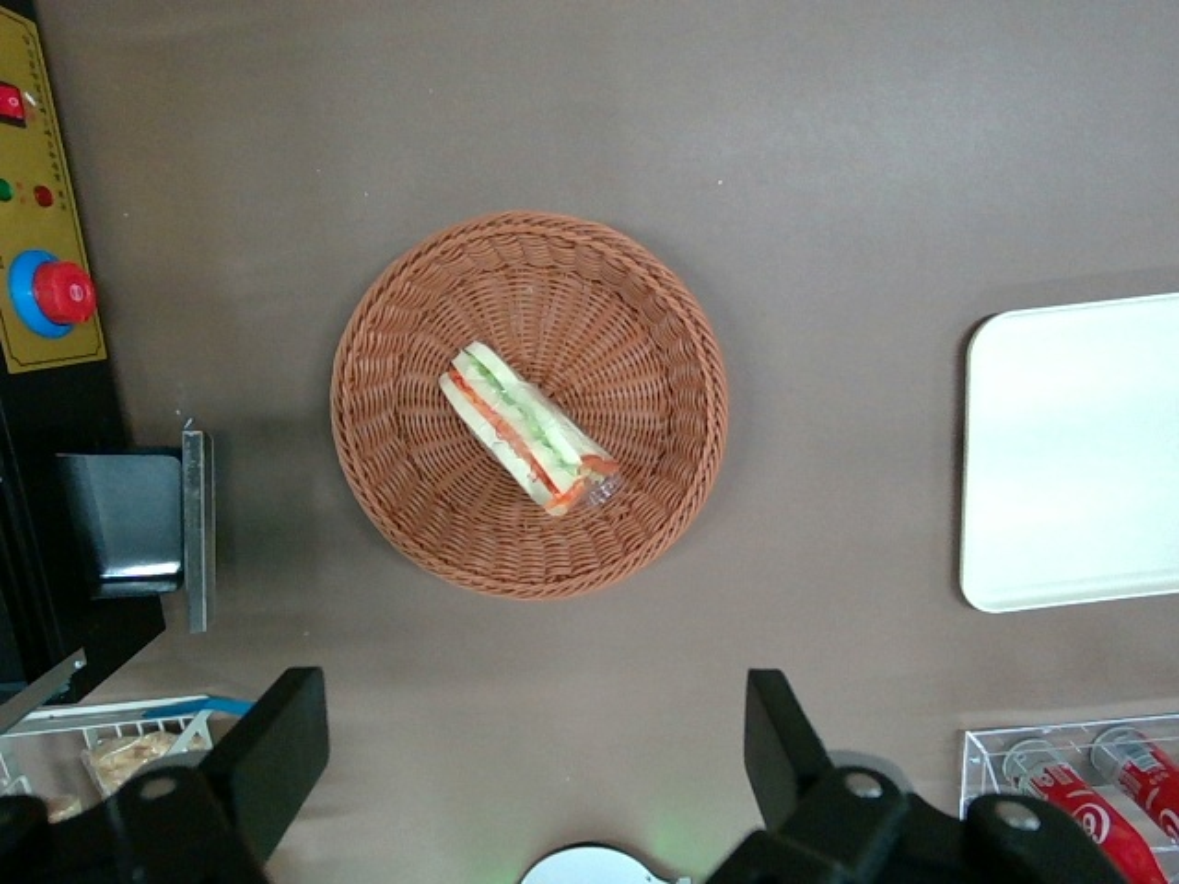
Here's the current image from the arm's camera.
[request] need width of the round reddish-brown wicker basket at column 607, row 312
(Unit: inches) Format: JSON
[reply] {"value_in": 11.6}
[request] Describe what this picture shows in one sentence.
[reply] A robot gripper is above a grey-brown surface with a sandwich in a round wicker basket, a pale tray to the right, a black machine with a yellow control panel to the left, and red drinks in a clear container at the lower right.
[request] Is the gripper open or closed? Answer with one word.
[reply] Open
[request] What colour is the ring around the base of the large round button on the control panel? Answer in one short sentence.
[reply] The ring is blue.
